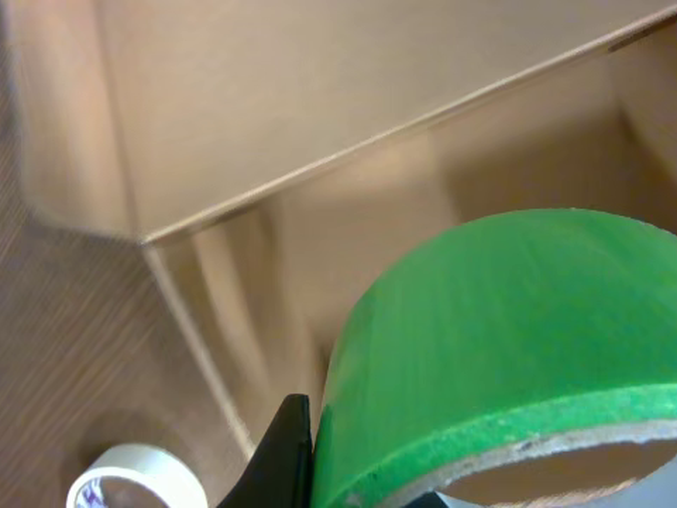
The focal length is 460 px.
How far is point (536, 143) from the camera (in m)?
0.22
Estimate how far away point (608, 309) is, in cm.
6.1
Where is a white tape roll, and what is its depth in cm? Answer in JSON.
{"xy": [141, 464], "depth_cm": 29.8}
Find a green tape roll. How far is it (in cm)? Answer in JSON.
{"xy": [554, 333], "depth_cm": 6.0}
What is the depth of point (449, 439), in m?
0.06
